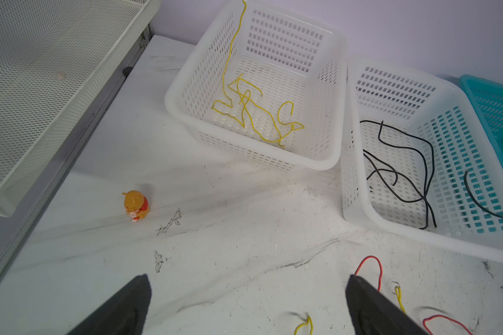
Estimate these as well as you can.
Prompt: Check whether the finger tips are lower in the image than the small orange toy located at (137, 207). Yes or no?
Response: Yes.

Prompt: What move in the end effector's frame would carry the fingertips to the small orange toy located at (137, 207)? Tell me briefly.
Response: Shift 15.6 cm left, 7.8 cm down and 17.4 cm forward.

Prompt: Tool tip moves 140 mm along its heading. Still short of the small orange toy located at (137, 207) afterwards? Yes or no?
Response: Yes

